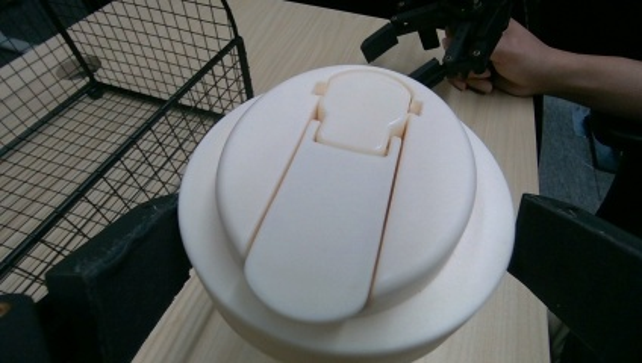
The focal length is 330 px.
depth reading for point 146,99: 14.0 inches.
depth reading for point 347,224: 2.6 inches.
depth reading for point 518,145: 12.7 inches.
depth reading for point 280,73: 15.5 inches.
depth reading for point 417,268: 2.4 inches.
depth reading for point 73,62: 15.6 inches.
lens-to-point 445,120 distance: 3.3 inches.
